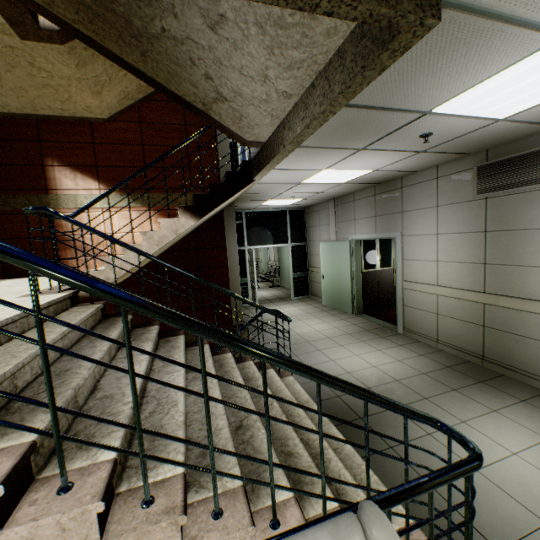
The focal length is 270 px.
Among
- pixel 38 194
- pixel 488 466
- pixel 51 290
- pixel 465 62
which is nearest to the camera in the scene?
pixel 465 62

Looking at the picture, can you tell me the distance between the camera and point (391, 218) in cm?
586

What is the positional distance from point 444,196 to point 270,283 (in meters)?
9.97

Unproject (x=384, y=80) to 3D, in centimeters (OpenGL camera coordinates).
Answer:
(84, 139, -198)

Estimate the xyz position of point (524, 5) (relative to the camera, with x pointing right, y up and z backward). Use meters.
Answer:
(1.30, 1.36, -1.38)

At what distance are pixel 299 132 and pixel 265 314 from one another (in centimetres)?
617

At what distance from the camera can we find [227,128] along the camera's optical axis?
11.4 ft

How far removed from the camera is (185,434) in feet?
5.38

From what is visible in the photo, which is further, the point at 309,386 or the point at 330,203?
the point at 330,203

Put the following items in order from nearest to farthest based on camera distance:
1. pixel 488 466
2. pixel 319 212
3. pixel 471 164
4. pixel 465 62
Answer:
pixel 465 62
pixel 488 466
pixel 471 164
pixel 319 212

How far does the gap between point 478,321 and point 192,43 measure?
5219 mm

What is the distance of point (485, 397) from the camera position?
11.4ft

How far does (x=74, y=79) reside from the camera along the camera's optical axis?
4.48m

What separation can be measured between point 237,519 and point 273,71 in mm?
2973

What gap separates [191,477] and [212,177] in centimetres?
644

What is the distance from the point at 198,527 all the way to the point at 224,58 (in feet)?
10.5

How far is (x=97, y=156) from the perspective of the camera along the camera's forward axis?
6.05m

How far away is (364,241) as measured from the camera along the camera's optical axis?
24.9 ft

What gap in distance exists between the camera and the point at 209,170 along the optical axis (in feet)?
22.3

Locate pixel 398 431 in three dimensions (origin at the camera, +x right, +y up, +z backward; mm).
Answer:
(1421, -1785, -2982)

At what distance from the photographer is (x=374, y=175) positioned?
511 cm

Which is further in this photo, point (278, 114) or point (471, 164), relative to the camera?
point (471, 164)

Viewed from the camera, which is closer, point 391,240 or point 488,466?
point 488,466
